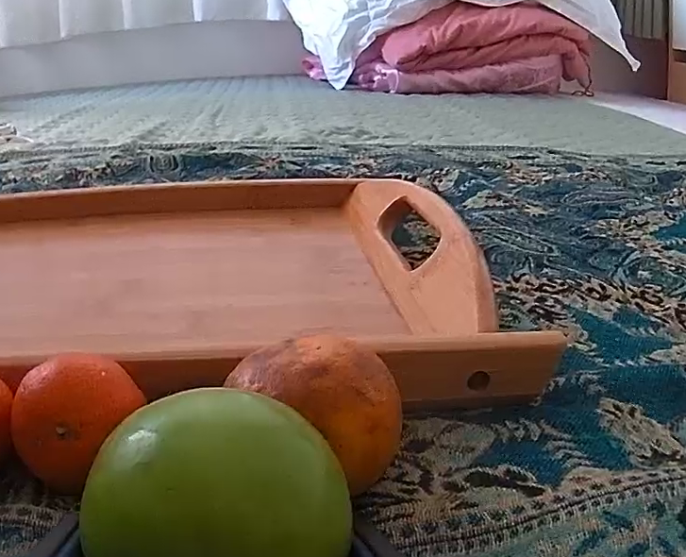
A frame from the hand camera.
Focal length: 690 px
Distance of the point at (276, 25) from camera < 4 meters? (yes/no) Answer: Yes
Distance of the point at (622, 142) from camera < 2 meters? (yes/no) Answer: Yes
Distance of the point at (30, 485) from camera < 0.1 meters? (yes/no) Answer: No
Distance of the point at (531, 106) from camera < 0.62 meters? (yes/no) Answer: No
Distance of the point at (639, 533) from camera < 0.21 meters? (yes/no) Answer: Yes
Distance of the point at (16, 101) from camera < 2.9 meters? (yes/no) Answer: Yes
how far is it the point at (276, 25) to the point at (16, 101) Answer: 0.68 meters
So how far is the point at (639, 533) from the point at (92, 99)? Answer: 1.48 meters
